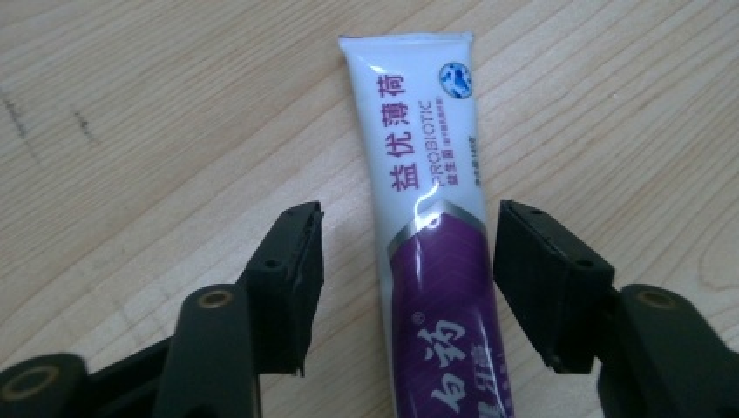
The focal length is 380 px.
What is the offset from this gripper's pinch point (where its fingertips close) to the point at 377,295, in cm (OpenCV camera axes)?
(-0.8, 2.2, 1.4)

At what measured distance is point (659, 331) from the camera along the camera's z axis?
0.188ft

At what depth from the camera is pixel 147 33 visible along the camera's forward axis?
14.1 cm

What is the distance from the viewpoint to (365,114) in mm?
123

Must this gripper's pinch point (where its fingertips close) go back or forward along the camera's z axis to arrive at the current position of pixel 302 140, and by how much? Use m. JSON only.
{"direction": "forward", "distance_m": 0.021}

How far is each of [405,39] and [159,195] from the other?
0.337 ft

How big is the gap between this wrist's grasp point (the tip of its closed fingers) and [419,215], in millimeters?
7

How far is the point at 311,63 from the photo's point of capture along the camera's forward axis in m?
0.14

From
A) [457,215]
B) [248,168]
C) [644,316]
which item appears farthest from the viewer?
[248,168]

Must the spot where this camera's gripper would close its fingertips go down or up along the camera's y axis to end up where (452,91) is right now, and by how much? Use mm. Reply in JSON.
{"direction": "up", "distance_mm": 45}

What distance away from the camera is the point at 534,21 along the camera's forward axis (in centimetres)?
13.5

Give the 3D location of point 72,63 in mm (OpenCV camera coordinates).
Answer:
(-111, -55, 141)

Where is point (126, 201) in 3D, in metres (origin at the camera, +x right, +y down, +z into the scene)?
(-0.086, -0.003, 0.134)

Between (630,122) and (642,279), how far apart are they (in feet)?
0.18

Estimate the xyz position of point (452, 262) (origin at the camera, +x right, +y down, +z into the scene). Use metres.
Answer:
(0.024, 0.016, 0.109)

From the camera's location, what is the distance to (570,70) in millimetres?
132

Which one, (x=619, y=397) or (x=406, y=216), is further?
(x=406, y=216)

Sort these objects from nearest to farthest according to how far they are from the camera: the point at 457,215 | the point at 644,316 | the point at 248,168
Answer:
the point at 644,316
the point at 457,215
the point at 248,168

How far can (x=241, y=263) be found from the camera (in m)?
0.13

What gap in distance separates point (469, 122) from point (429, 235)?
0.04 meters

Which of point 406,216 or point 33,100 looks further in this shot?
point 33,100

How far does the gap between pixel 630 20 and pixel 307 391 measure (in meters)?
0.17

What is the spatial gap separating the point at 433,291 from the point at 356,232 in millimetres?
35

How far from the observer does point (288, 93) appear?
0.445 ft

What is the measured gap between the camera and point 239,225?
131mm

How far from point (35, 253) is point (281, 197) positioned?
9.0 cm

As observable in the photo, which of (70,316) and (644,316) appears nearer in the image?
(644,316)
